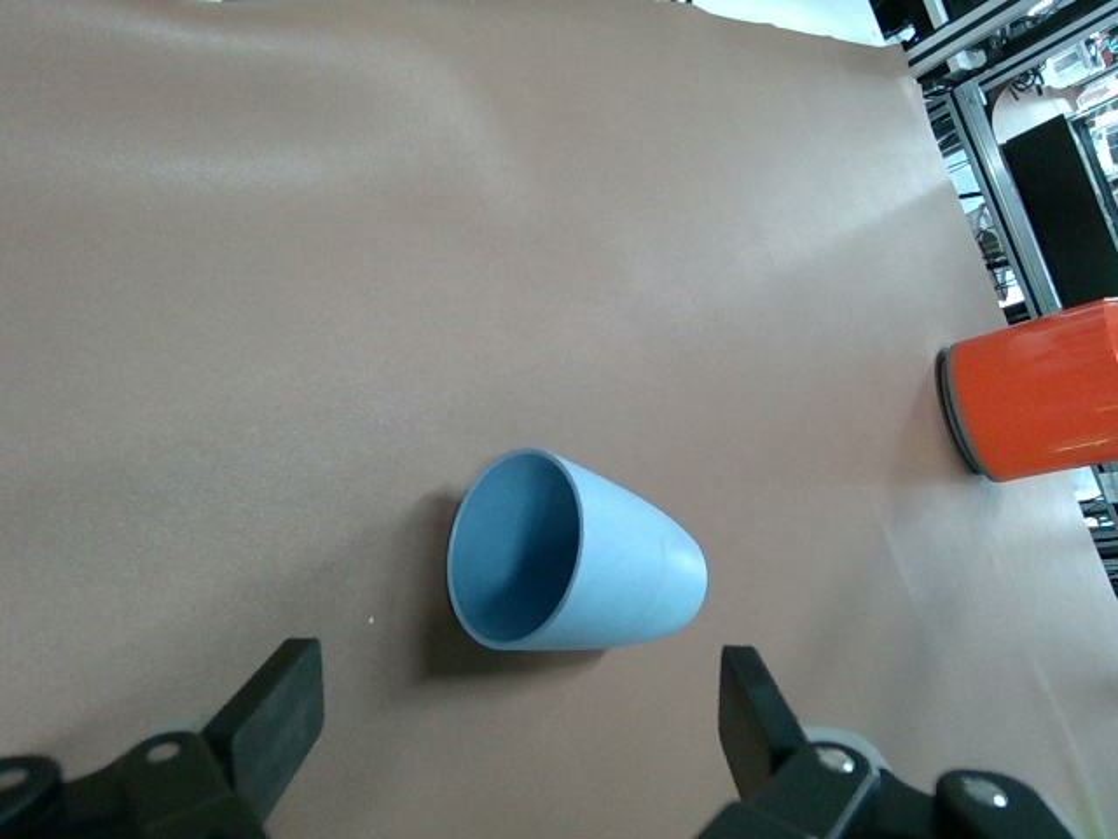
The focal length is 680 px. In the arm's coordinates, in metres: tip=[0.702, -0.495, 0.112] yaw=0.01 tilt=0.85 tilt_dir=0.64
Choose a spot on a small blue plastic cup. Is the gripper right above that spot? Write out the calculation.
Small blue plastic cup: pixel (542, 558)
Spot straight below the gripper: (327, 688)
Error right in the picture ~ 0.087 m
Error up in the picture ~ 0.054 m
Picture right, in the arm's axes = (cos(yaw), sin(yaw)) = (cos(0.01), sin(0.01)) = (1.000, 0.010)
Picture up, in the arm's axes = (-sin(yaw), cos(yaw)) = (-0.010, 1.000)
Move = error right * picture right + error up * picture up = 0.087 * (1.000, 0.010) + 0.054 * (-0.010, 1.000) = (0.086, 0.055) m
Goal = tip + move = (0.702, -0.495) + (0.086, 0.055) = (0.788, -0.440) m
Length of the move = sqrt(0.086**2 + 0.055**2) = 0.102 m
Lined up (within 0.02 m)? 0.102 >= 0.02, so no
